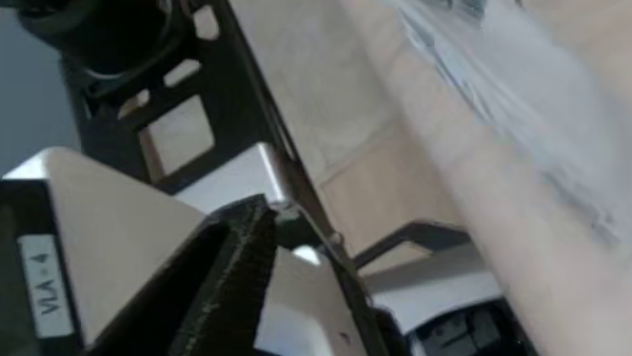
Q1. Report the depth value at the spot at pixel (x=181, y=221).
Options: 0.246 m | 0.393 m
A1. 0.393 m

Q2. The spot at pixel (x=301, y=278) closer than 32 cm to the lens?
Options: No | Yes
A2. No

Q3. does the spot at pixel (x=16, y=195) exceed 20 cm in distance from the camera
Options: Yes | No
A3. Yes

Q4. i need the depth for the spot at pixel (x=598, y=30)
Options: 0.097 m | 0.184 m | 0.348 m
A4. 0.348 m

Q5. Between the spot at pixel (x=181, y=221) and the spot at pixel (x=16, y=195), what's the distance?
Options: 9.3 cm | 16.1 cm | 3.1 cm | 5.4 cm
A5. 9.3 cm

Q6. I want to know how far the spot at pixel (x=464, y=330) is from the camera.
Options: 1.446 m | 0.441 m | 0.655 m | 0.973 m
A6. 0.973 m

